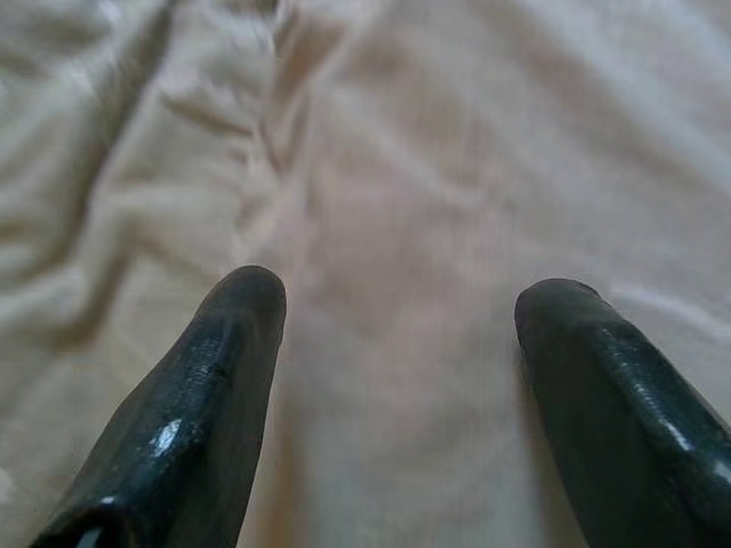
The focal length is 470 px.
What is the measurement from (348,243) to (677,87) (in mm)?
107

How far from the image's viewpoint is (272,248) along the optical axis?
0.189 m

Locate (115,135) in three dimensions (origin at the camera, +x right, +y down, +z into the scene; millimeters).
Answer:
(-107, -58, 194)

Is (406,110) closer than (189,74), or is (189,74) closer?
(406,110)

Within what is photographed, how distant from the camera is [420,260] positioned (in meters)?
0.121

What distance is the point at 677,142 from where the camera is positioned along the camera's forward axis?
0.407ft

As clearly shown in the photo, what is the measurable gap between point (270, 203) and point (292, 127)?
1.43 inches

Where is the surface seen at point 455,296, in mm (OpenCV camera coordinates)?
(22, 6, 116)

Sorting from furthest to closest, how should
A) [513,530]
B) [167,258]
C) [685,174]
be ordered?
1. [167,258]
2. [685,174]
3. [513,530]

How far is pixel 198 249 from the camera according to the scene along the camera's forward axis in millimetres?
188

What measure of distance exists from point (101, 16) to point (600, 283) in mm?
238

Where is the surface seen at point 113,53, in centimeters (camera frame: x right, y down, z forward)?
(-11.4, -9.9, 20.6)

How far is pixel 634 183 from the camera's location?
0.381ft

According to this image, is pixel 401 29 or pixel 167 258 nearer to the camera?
pixel 401 29

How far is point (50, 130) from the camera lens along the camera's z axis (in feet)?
0.607

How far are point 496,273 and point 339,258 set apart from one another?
44mm

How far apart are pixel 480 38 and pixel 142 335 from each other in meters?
0.153

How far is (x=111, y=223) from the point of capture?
0.181 m

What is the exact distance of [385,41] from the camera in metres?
0.142

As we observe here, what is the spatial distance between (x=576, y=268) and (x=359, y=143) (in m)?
0.072

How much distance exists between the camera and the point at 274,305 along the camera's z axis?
9.4 cm

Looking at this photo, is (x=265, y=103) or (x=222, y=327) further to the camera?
(x=265, y=103)

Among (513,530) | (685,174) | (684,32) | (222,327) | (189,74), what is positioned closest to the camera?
(222,327)
